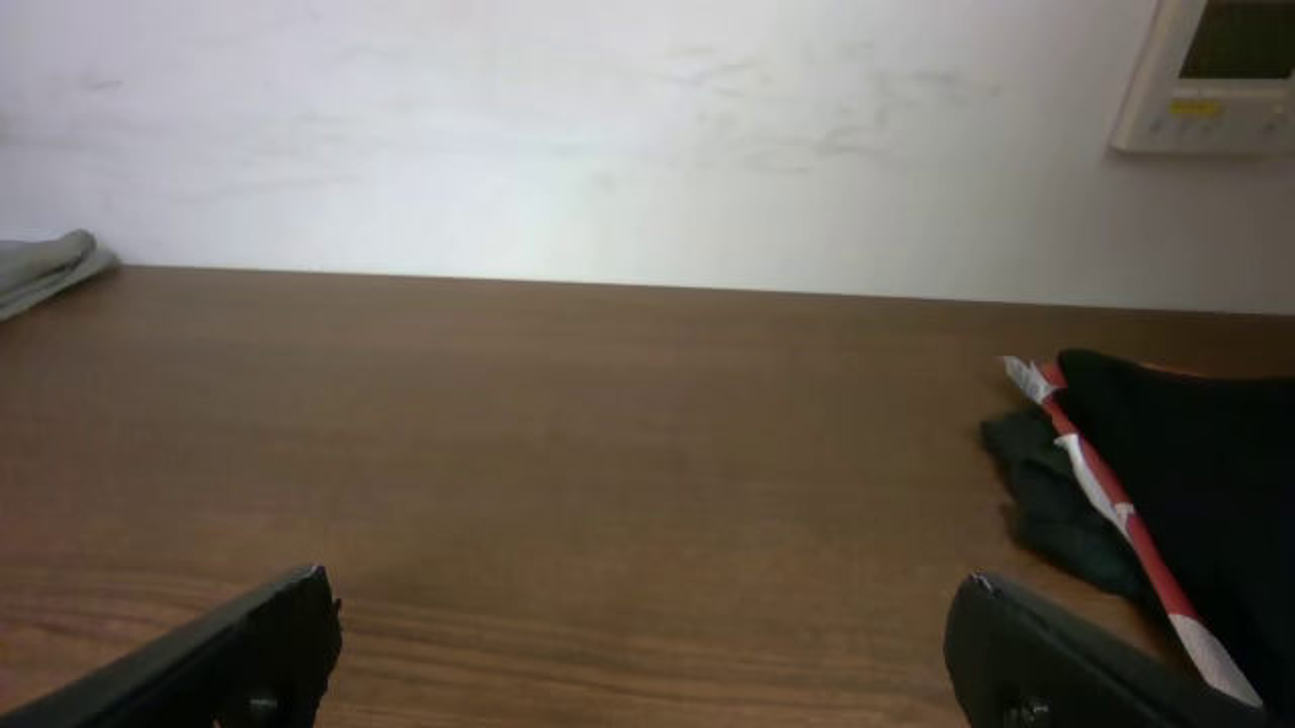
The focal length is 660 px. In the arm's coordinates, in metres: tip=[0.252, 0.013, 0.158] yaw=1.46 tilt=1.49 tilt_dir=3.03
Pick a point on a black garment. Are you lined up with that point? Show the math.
Black garment: pixel (1059, 526)
Where the gripper would land if lowered straight down: below the picture
Error right in the picture ~ 0.217 m
Error up in the picture ~ 0.188 m
Picture right, in the arm's axes = (cos(yaw), sin(yaw)) = (cos(1.46), sin(1.46)) = (0.111, 0.994)
Picture up, in the arm's axes = (-sin(yaw), cos(yaw)) = (-0.994, 0.111)
Move = error right * picture right + error up * picture up = 0.217 * (0.111, 0.994) + 0.188 * (-0.994, 0.111) = (-0.163, 0.237) m
Goal = tip + move = (0.252, 0.013) + (-0.163, 0.237) = (0.089, 0.250) m
Length of the move = sqrt((-0.163)**2 + 0.237**2) = 0.288 m
Lined up (within 0.02 m)? 0.288 >= 0.02, so no
